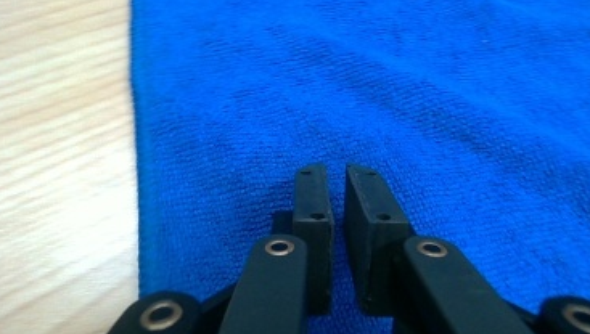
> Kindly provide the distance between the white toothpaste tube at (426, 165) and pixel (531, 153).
Not in frame.
> So how far away from us is pixel (195, 228) in this picture?
11.6 cm.
> Pick the farther one: pixel (444, 12) or pixel (232, 161).
Pixel (444, 12).
> cloth visible? Yes or no?
Yes.
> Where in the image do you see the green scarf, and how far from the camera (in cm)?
No green scarf in this image.
